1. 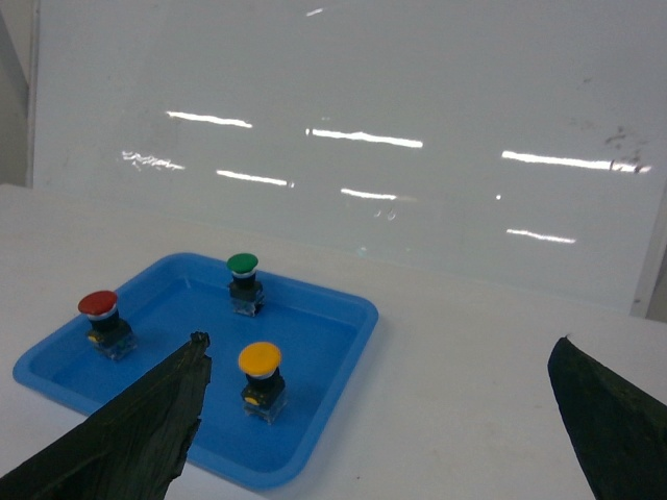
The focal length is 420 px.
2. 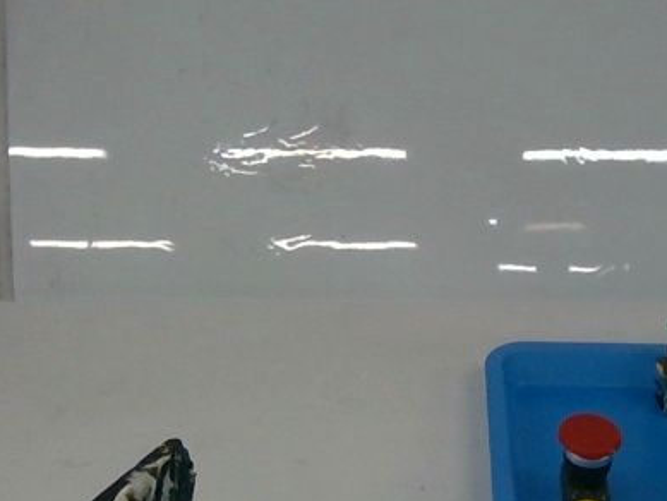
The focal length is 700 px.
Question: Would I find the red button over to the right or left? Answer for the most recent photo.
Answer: right

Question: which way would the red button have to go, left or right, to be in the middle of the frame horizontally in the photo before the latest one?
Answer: right

